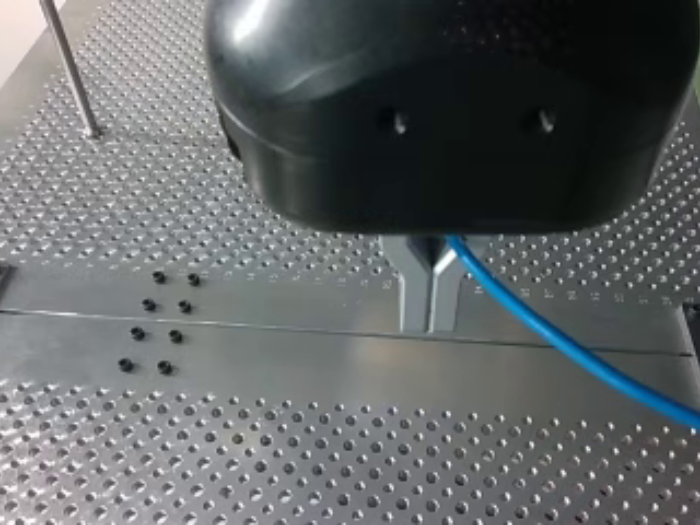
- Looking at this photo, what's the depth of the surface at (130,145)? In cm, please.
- Around 70.8 cm.
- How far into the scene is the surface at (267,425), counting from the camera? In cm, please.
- Around 48.7 cm.
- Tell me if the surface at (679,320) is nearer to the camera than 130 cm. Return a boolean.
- True
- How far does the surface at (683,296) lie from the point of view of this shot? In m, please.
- Around 0.562 m.
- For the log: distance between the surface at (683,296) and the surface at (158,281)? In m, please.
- Around 0.453 m.
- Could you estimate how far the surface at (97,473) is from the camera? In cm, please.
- Around 46.4 cm.
